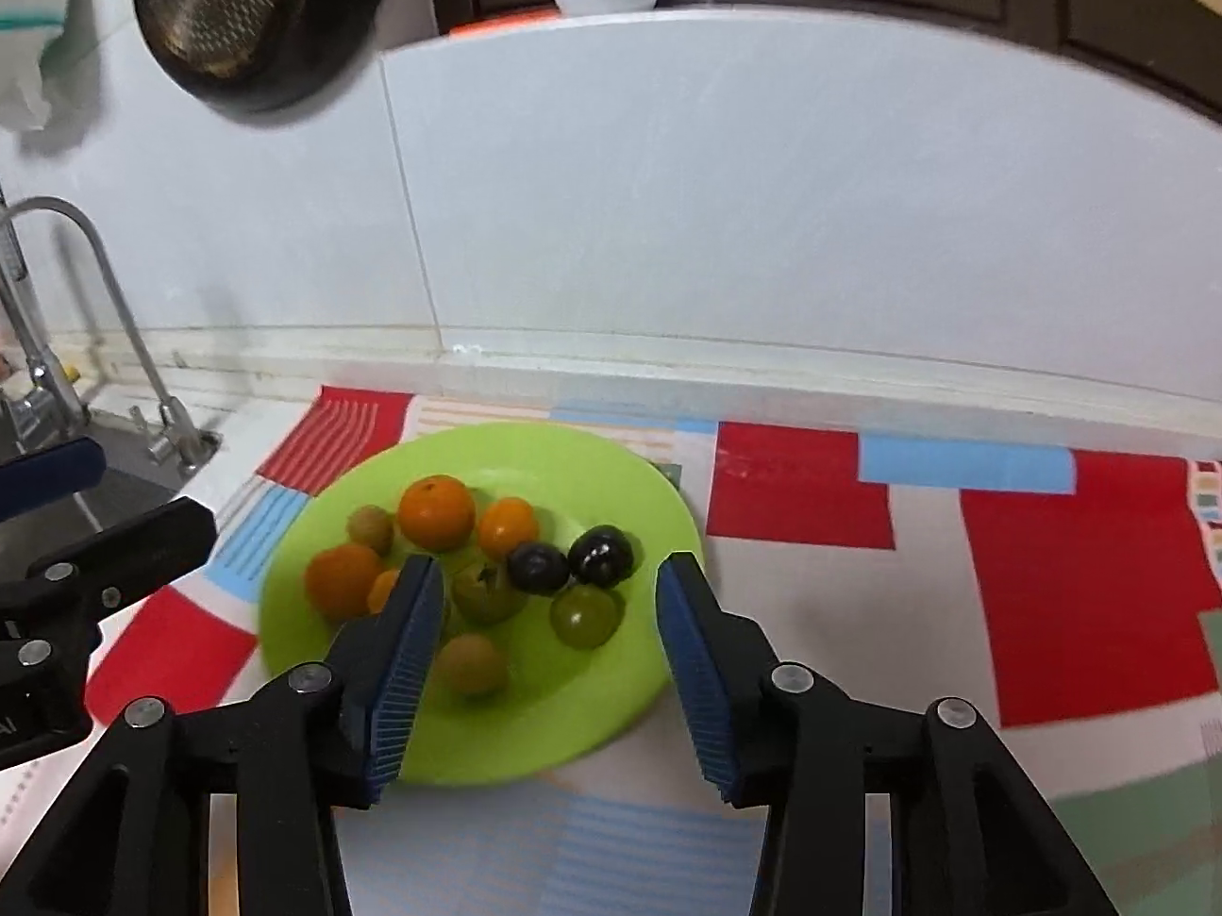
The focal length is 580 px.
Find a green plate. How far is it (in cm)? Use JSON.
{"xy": [569, 701], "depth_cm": 20.7}
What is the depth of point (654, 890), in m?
0.149
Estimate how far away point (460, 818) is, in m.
0.180
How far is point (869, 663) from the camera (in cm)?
20.8
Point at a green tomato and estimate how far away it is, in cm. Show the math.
Pixel: (585, 616)
Endpoints: (560, 640), (609, 591)
Size in pixels = √((609 − 560)² + (640 − 591)²) = 69 px
True size ≈ 2.9 cm
Distance = focal length × true size / size in pixels = 580 × 2.9 / 69 = 24.4 cm
